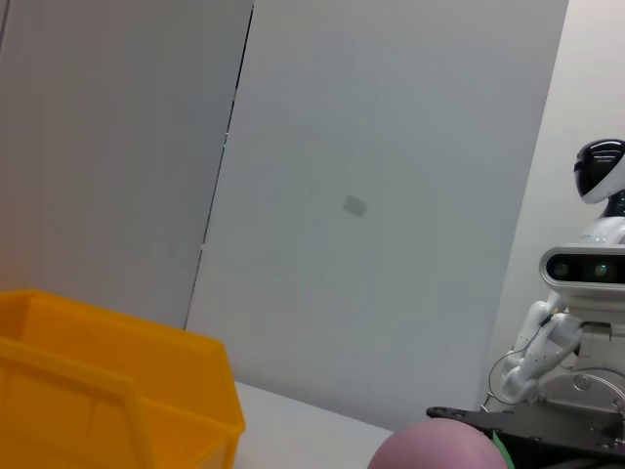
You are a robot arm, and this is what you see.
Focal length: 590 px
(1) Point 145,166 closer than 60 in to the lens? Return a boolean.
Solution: True
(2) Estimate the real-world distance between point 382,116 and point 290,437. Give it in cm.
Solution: The distance is about 41 cm.
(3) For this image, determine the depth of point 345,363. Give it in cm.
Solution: The camera is 79 cm from point 345,363.
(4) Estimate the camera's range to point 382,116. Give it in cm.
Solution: 78 cm.
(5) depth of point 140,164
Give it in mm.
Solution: Roughly 645 mm from the viewpoint.
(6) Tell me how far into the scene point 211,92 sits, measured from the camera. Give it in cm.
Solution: It's about 76 cm away.
